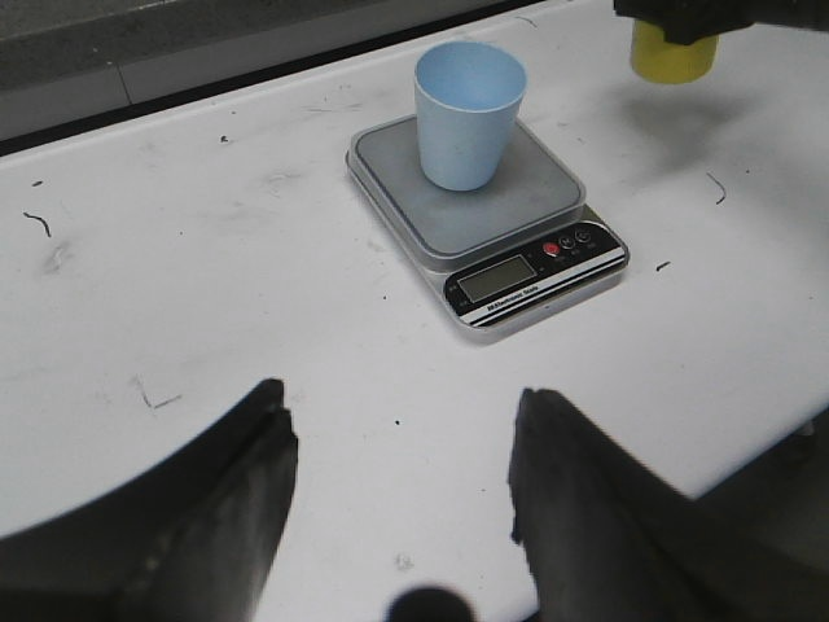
The physical width of the cup at x=470, y=84 comes out to 2.5 in.
Measured end to end, the cup at x=470, y=84 is approximately 4.0 in.
